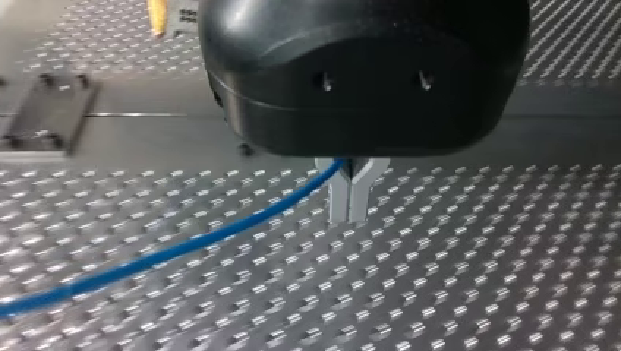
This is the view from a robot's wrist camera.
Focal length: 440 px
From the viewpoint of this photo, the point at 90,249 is 28 cm away.
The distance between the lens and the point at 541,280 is 29 cm.
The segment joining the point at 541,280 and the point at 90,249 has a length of 29 cm.
